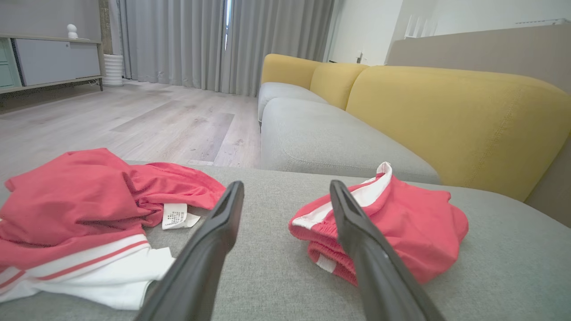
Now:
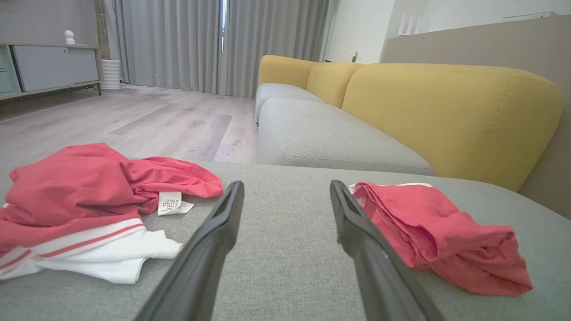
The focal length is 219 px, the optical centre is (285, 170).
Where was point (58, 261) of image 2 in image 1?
[56, 284]
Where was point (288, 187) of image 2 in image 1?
[297, 198]
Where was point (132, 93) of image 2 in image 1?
[134, 89]
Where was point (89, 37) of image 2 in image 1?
[91, 31]
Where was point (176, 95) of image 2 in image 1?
[178, 92]
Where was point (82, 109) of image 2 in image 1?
[84, 104]
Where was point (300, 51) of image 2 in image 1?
[304, 51]
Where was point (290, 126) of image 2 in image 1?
[295, 129]
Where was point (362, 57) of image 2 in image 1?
[367, 58]
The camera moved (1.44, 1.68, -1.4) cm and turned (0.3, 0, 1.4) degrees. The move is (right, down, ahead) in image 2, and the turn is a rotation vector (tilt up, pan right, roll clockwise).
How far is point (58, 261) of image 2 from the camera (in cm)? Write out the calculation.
Match in image 1: (56, 284)
Lens distortion: too large to triangulate
Estimated depth ≈ 16.8 cm
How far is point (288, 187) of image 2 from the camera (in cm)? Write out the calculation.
Match in image 1: (297, 198)
Lens distortion: small
Without the rotation = (297, 198) rotated by (-0.3, 0, -1.4) degrees = (298, 199)
Shift in y = 199 − 187 = 12 px
Pixels from centre = 199 − 170 = 29 px
Depth = (focal length × move down − pixels from centre × move ahead) ÷ shift = (219 × 1.68 − 29 × (-1.4)) ÷ 12 = (367.92 − (-40.6)) ÷ 12 = 408.52 ÷ 12 = 34.0 cm
